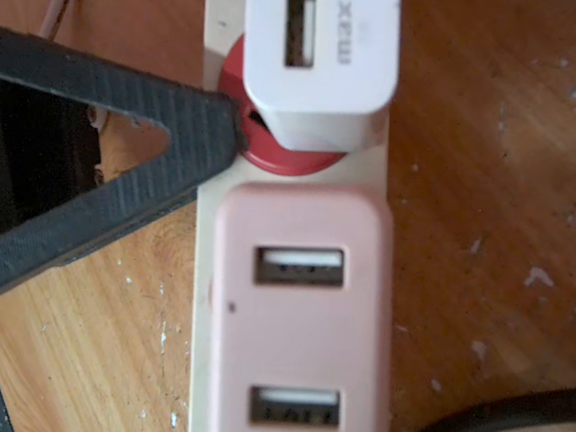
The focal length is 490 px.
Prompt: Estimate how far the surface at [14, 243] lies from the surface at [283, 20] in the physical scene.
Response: 8.1cm

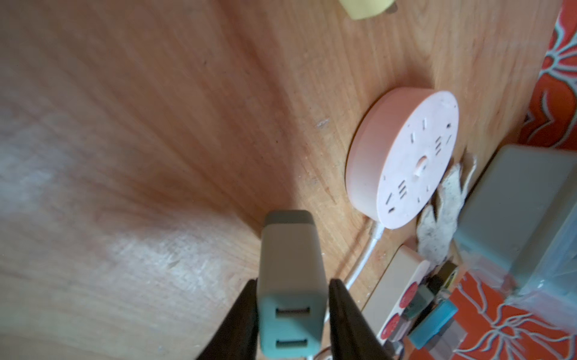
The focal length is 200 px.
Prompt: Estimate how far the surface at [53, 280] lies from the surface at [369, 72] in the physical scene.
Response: 17.9cm

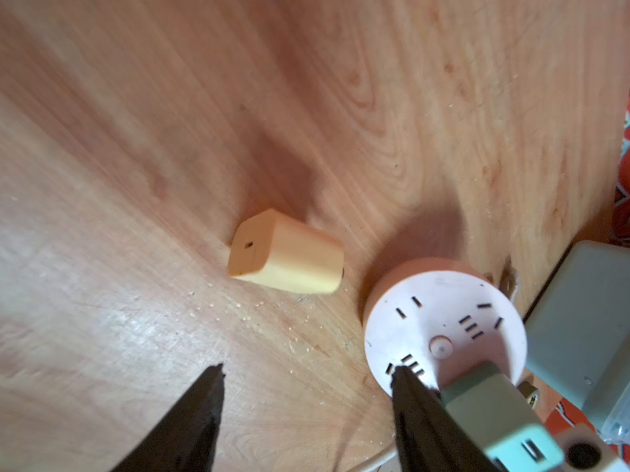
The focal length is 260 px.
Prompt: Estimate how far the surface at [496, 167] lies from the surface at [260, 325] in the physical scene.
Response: 23.7cm

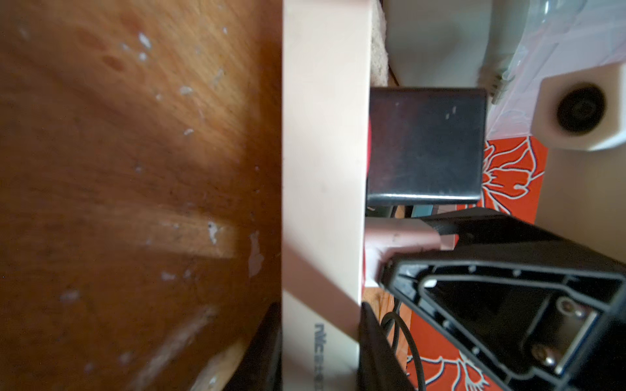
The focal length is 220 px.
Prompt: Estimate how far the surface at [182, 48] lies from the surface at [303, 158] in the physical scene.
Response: 4.4cm

